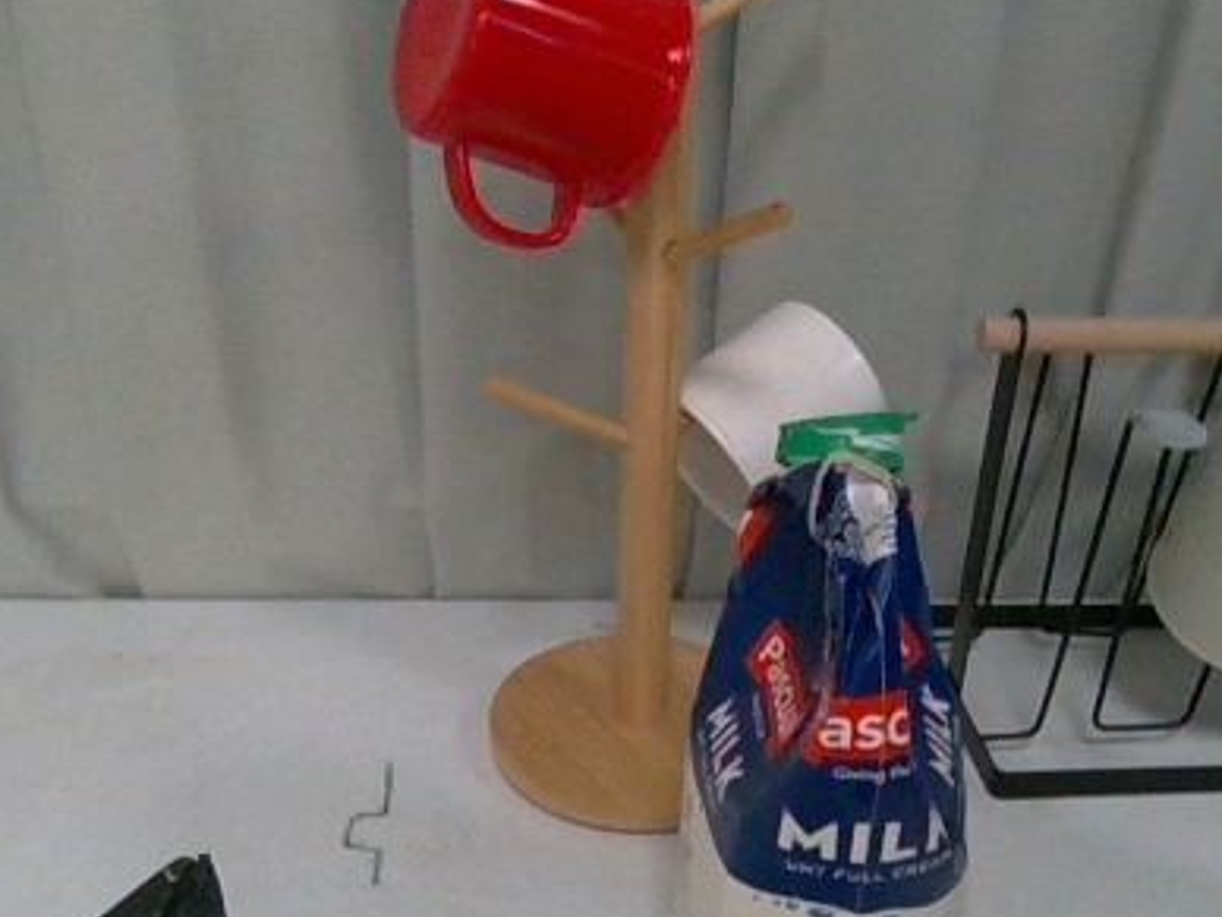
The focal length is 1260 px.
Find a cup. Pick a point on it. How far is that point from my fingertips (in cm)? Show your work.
Where the fingertips would meet: pixel (712, 870), depth ≈ 10.2 cm
Cup: pixel (543, 58), depth ≈ 35.7 cm
Ahead = object depth - fingertip depth = 35.7 - 10.2 = 25.5 cm
Right of the fingertips ≈ -2.6 cm
Down from the fingertips ≈ -17.7 cm
Straight-line distance = √(ahead² + right² + down²) = √(25.5² + (-2.6)² + (-17.7)²) = 31.1 cm
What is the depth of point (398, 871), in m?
0.47
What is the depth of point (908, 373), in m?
0.56
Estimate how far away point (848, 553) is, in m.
0.28
